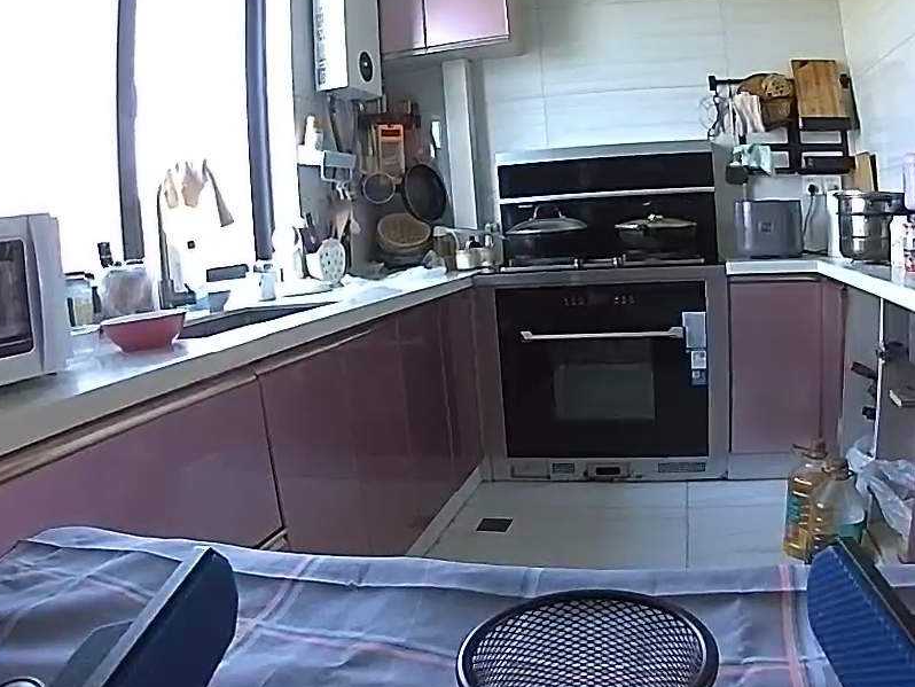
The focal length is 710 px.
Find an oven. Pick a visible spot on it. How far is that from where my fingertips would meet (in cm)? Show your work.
Where the fingertips would meet: at (523, 552), depth ≈ 12.9 cm
Oven: at (612, 377), depth ≈ 251.4 cm
Forward = object depth - fingertip depth = 251.4 - 12.9 = 238.5 cm
Right of the fingertips ≈ 33.9 cm
Down from the fingertips ≈ 3.5 cm
Straight-line distance = √(forward² + right² + down²) = √(238.5² + 33.9² + 3.5²) = 240.9 cm
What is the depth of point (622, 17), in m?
2.759
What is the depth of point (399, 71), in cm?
294.5
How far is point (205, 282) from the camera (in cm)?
180.1
